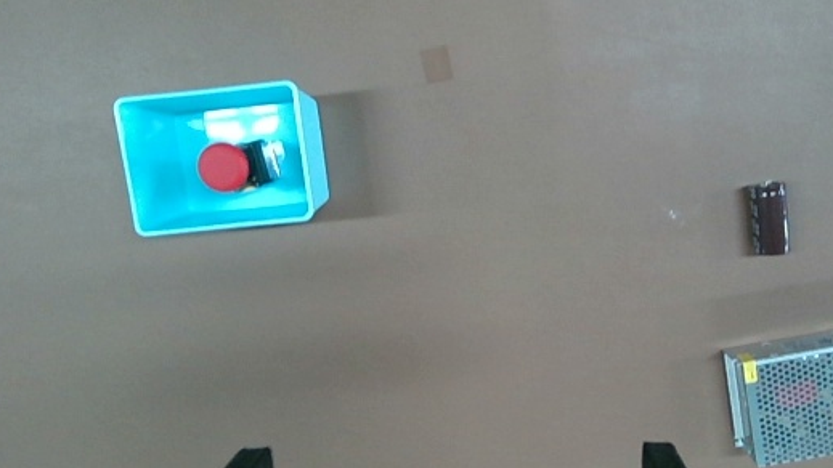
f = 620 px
[request] What would you say the width of the red button is?
[reply] roughly 39 millimetres
